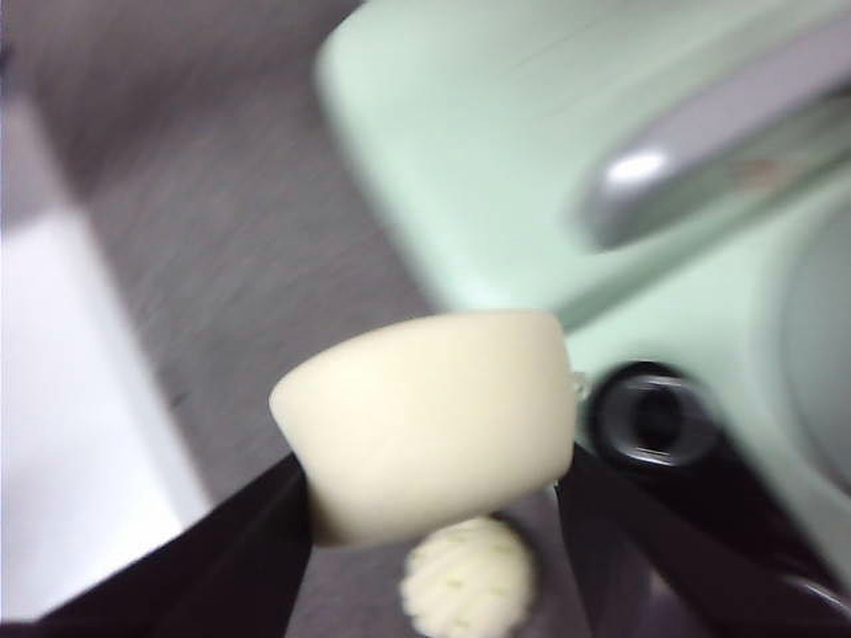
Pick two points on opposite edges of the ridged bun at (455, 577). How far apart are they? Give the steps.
True size ≈ 5.7 cm
Endpoints: (403, 577), (535, 577)
Apparent size = 535 - 403 = 132 px
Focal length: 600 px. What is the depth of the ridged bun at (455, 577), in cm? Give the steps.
Distance from the camera = focal length * true size / apparent size = 600 * 5.7 / 132 = 25.9 cm
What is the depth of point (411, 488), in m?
0.096
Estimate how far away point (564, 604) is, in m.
0.273
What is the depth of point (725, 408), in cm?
23.5
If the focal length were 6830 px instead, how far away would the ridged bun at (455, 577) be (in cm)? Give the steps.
Distance from the camera = focal length * true size / apparent size = 6830 * 5.7 / 132 = 294.9 cm
